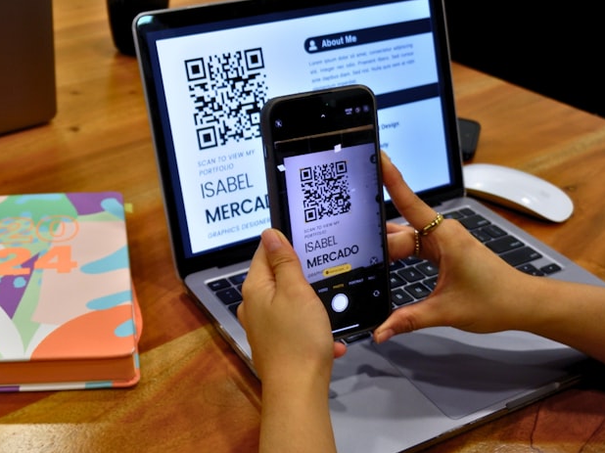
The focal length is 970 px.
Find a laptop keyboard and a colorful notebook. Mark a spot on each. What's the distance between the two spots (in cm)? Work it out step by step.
Laptop keyboard: pixel (422, 270), depth ≈ 69.6 cm
Colorful notebook: pixel (33, 297), depth ≈ 66.1 cm
Offset across the image ≈ 27.5 cm
Depth offset = 69.6 - 66.1 = 3.5 cm
Total distance = sqrt(offset across the image^2 + depth offset^2) = sqrt(27.5^2 + 3.5^2) = 27.7 cm
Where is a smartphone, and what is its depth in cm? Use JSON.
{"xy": [332, 200], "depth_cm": 61.4}
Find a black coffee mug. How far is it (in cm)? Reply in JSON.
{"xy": [133, 3], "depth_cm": 100.7}
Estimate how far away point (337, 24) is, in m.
0.726
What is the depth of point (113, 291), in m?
0.670
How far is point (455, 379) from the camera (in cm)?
62.8
